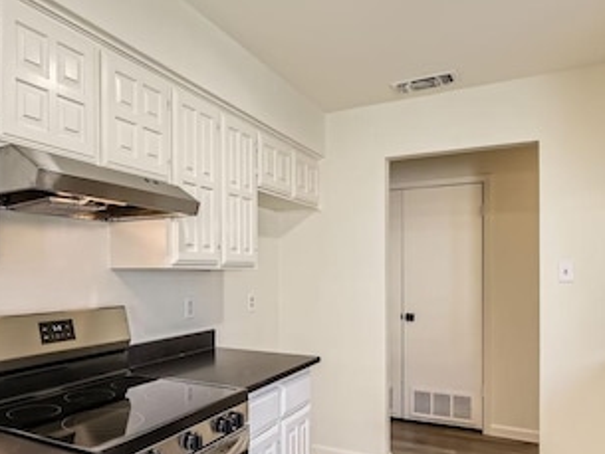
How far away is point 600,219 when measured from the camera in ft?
11.0

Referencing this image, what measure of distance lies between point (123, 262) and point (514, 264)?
136 inches

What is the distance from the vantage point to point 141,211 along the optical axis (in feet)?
6.68

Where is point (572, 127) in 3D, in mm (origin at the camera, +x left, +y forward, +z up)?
(-1512, 3449, 559)

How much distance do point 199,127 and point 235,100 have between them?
1.15 ft

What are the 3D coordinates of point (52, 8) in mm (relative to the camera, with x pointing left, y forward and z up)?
(811, 1624, 700)

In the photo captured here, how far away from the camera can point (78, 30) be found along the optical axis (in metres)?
1.73

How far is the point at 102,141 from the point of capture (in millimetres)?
1794

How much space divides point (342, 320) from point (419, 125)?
1.43m

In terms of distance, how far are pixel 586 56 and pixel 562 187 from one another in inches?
28.2

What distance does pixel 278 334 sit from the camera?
397cm

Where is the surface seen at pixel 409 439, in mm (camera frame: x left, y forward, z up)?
(-833, 4426, -1753)

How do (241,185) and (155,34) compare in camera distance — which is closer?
(155,34)

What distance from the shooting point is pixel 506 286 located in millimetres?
4650

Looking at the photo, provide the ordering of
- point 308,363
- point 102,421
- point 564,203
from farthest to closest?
1. point 564,203
2. point 308,363
3. point 102,421

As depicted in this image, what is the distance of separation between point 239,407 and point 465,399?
3.31 meters

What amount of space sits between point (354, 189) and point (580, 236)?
54.0 inches

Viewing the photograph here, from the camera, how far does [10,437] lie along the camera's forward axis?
1.32 meters

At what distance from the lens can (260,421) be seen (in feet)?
7.21

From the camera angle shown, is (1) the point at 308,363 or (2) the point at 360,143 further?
(2) the point at 360,143

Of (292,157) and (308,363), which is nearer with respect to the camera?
(308,363)

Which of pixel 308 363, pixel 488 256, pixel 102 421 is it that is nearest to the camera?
pixel 102 421

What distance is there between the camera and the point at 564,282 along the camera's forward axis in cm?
338
